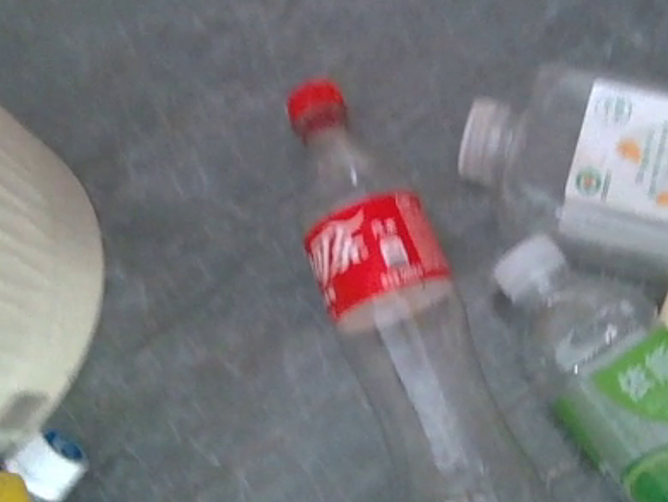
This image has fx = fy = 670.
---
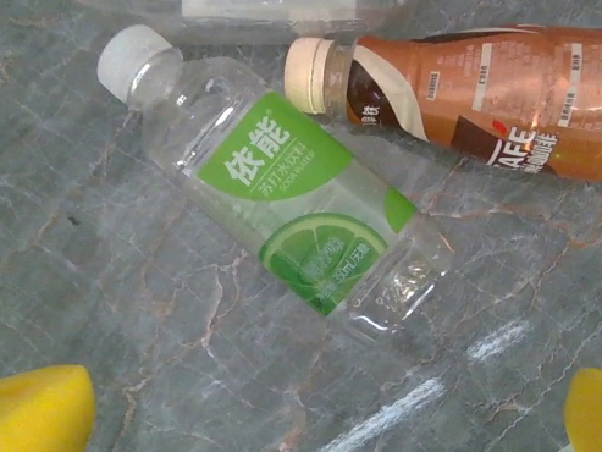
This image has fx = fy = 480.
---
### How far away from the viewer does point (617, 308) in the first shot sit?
11.1 inches.

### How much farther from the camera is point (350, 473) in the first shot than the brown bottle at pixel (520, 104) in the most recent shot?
6.5 inches.

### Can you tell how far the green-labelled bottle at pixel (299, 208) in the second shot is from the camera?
6.9 inches.

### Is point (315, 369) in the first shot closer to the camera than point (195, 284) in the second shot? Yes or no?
No.

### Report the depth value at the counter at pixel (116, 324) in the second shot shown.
9.6 inches.

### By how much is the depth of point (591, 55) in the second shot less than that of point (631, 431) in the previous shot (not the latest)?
4.0 inches.

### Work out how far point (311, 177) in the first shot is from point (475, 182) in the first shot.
3.6 inches.

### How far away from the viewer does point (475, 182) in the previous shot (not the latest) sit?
14.3 inches.

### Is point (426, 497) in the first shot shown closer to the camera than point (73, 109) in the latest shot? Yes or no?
No.

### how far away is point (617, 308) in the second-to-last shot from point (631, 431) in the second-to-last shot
2.0 inches.

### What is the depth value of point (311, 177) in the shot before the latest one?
13.6 inches.

